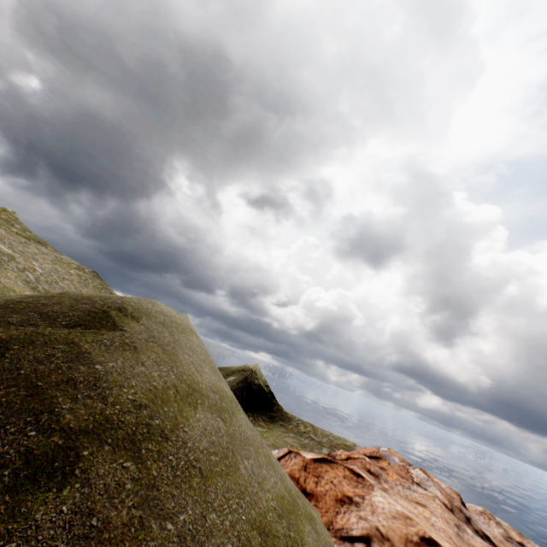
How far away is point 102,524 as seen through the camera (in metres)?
3.94

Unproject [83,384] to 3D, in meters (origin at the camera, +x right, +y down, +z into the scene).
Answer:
(-3.85, 2.24, 5.53)

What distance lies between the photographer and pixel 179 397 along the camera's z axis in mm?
6820

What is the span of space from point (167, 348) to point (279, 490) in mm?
5208

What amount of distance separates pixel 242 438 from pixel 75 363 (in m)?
4.86

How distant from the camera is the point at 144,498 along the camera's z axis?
4547 mm

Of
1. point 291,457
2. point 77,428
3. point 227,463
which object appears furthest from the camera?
point 291,457

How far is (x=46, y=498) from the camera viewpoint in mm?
3842

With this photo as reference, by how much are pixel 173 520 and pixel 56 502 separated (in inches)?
71.5

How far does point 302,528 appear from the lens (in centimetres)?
763

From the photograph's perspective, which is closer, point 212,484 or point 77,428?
point 77,428

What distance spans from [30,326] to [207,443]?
5.16m

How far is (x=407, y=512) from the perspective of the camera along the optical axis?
38.9 ft

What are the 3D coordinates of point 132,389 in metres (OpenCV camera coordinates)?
(-3.11, 2.56, 6.05)

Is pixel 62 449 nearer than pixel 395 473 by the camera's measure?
Yes

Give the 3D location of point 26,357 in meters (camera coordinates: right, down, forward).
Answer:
(-5.11, 1.74, 5.66)

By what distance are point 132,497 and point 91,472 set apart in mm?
784

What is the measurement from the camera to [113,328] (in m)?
7.54

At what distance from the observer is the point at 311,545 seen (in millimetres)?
7484

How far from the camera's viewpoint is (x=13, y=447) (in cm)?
416

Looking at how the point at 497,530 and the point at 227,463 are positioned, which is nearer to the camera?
the point at 227,463

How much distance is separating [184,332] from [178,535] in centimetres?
654

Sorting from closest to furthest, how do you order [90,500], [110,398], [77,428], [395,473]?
[90,500] < [77,428] < [110,398] < [395,473]
